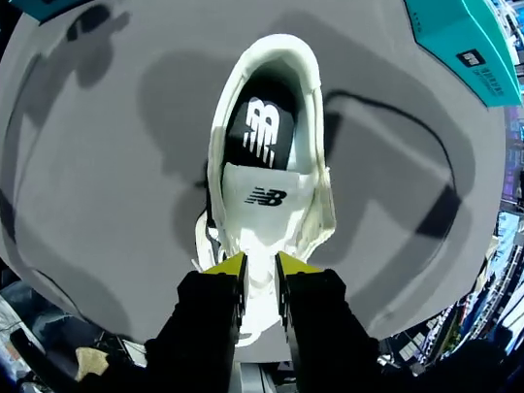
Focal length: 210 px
Looking at this photo, what's the depth of the white tongue? Tell me briefly.
=> Roughly 0.128 metres.
Tell me the width of the white tongue in the real world. Tell me briefly.
=> Looks like 0.050 metres.
Compute the depth of the black insole in camera coordinates. Tell me briefly.
=> It's 0.174 metres away.
